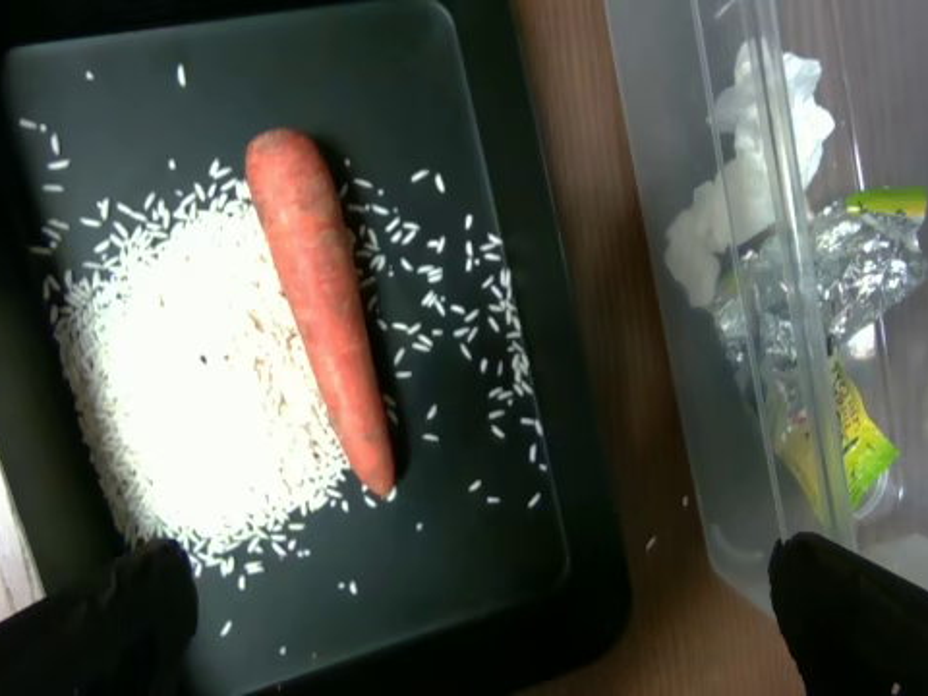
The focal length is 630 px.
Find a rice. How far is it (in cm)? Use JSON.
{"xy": [186, 405], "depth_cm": 23.2}
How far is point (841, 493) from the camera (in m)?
0.187
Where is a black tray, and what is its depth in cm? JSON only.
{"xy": [434, 78], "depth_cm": 24.5}
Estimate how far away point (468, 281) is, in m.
0.254
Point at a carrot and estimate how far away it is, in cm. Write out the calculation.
Pixel: (319, 290)
Endpoints: (272, 130), (392, 487)
Size in the image = √((392 − 272)² + (487 − 130)²) = 377 px
Physical size ≈ 13.7 cm
Depth = focal length × physical size / size in the image = 630 × 13.7 / 377 = 22.9 cm
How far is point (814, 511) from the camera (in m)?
0.204
